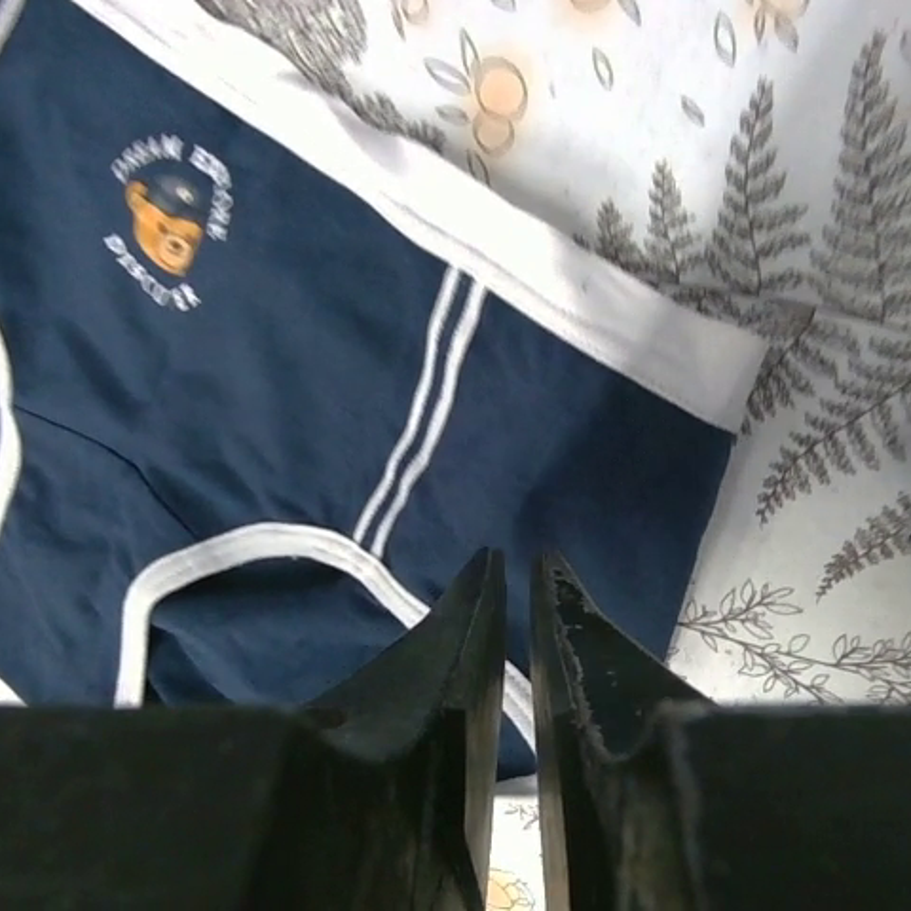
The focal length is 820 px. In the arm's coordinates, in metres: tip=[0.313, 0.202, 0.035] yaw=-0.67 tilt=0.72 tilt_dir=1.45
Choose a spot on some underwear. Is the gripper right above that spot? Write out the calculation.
Underwear: pixel (241, 374)
Spot straight below the gripper: (566, 523)
Error right in the image ≈ -0.082 m
Error up in the image ≈ 0.027 m
Image right, in the arm's axes = (cos(yaw), sin(yaw)) = (cos(-0.67), sin(-0.67)) = (0.784, -0.621)
Image up, in the arm's axes = (-sin(yaw), cos(yaw)) = (0.621, 0.784)
Move = error right * image right + error up * image up = -0.082 * (0.784, -0.621) + 0.027 * (0.621, 0.784) = (-0.048, 0.072) m
Target = tip + move = (0.313, 0.202) + (-0.048, 0.072) = (0.265, 0.274) m
Length of the move = sqrt((-0.048)^2 + 0.072^2) = 0.087 m
Lined up (within 0.02 m)? 0.087 >= 0.02, so no
